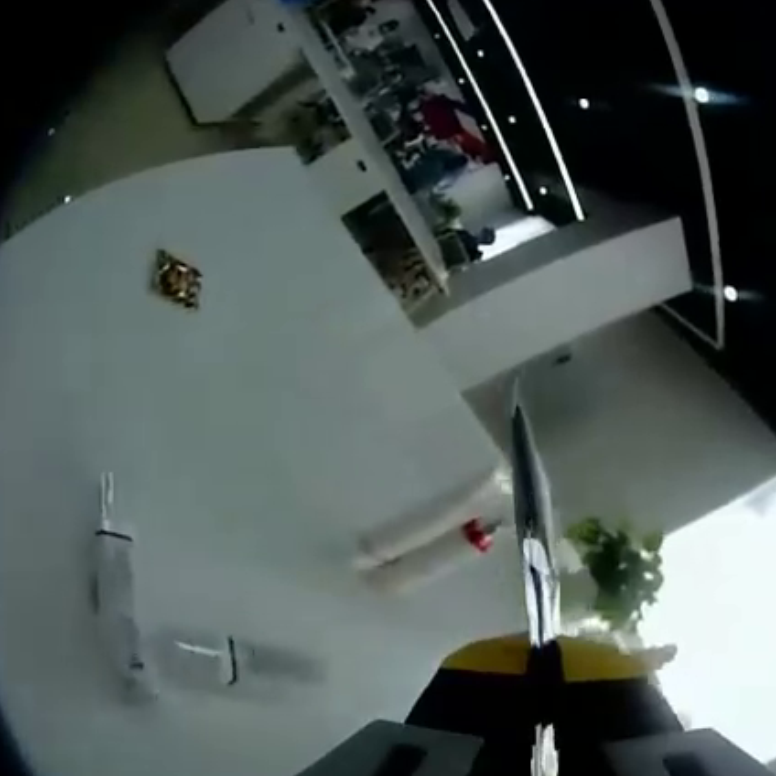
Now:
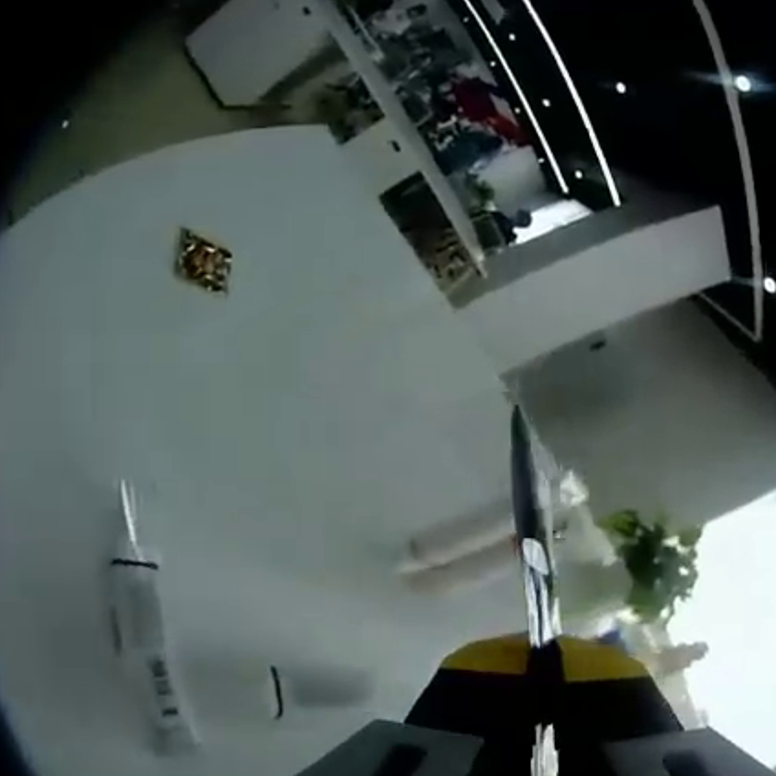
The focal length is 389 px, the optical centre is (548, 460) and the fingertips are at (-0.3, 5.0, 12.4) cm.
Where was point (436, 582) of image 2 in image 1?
[389, 578]
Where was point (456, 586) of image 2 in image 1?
[407, 581]
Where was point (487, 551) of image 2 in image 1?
[433, 546]
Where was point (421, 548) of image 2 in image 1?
[372, 544]
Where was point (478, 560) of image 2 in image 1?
[426, 555]
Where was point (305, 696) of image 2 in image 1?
[259, 665]
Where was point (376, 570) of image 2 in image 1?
[334, 566]
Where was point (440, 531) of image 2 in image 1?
[388, 528]
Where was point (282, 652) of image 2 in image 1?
[243, 628]
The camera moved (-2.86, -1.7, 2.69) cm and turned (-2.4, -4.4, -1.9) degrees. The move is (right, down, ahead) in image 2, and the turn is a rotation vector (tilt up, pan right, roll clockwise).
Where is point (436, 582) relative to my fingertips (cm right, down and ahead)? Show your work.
Match in image 1: (389, 578)
Lens distortion: too large to triangulate
Estimated depth ≈ 35.0 cm
Right of the camera ≈ -10.8 cm
Down from the camera ≈ 11.8 cm
From the fingertips = (right, down, depth) - fingertips = (-10.8, 11.8, 35.0) - (-0.3, 5.0, 12.4) = (-10.5, 6.8, 22.6) cm
Is that point where the fingertips would close? no
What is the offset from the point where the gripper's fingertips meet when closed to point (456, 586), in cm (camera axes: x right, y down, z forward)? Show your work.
Match in image 1: (407, 581)
Lens distortion: too large to triangulate
Estimated depth ≈ 35.2 cm
Right of the camera ≈ -8.8 cm
Down from the camera ≈ 12.1 cm
From the fingertips = (right, down, depth) - fingertips = (-8.8, 12.1, 35.2) - (-0.3, 5.0, 12.4) = (-8.5, 7.1, 22.8) cm
Is that point where the fingertips would close? no
